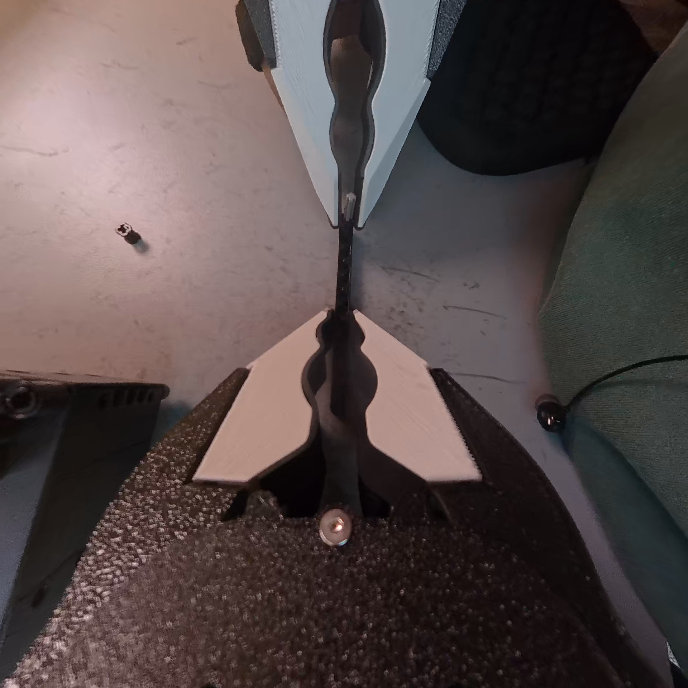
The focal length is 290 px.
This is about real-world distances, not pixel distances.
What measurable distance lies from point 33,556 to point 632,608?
0.780 ft

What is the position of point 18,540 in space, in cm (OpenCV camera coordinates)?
(-7.0, 4.2, 6.2)

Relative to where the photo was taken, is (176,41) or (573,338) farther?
(176,41)

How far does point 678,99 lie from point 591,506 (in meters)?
0.188

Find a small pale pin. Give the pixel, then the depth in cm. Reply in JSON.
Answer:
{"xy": [349, 204], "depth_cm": 14.5}

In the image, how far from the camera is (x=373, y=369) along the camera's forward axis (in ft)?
0.319

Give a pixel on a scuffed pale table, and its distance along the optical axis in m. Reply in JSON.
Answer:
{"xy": [167, 149], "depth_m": 0.163}

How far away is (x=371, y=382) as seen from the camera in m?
0.100

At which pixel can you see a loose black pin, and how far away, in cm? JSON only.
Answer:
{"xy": [128, 233], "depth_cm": 14.3}

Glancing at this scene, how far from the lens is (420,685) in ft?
0.120

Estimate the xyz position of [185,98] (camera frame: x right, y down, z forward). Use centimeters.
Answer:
(-9.4, -14.6, 17.1)

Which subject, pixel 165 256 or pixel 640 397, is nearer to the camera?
pixel 640 397

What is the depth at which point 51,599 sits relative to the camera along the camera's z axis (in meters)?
0.073

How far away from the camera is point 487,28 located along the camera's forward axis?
18.2cm

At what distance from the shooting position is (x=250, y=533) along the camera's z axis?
51 millimetres

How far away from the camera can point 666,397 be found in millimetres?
116

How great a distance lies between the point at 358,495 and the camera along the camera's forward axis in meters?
0.138

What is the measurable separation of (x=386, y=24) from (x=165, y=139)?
0.427 feet

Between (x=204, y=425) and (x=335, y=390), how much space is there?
0.253 feet
